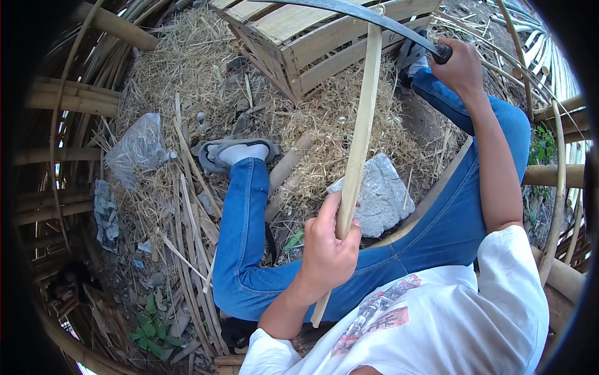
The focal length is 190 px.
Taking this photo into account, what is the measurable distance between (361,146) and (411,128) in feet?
1.630

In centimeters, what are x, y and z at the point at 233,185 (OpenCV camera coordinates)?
(-19.5, -2.2, 50.3)

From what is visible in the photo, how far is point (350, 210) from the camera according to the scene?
0.736 feet

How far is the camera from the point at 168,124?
637mm

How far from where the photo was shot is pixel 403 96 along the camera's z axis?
0.564 metres

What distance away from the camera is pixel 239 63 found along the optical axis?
0.605 m

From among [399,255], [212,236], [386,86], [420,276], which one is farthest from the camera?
[212,236]

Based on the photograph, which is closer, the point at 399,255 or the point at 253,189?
the point at 399,255

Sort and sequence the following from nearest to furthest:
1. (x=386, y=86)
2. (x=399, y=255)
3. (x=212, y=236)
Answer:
(x=399, y=255) < (x=386, y=86) < (x=212, y=236)

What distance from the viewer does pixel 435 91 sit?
0.415 meters

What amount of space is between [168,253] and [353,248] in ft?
2.786

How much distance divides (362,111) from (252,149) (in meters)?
0.422

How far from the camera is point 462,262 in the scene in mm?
279

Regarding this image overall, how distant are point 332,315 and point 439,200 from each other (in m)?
0.349

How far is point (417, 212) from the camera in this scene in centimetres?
55.0

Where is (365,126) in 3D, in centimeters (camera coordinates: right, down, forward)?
(7.0, -7.7, 20.1)

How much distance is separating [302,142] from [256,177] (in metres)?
0.168

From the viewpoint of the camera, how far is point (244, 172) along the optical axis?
1.708 ft

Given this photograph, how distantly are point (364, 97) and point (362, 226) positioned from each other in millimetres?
374

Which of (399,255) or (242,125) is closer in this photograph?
(399,255)

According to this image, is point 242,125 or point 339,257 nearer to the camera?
point 339,257

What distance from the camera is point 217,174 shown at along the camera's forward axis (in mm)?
692

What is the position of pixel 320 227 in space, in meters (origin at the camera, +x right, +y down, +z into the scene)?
(0.018, 0.038, 0.218)
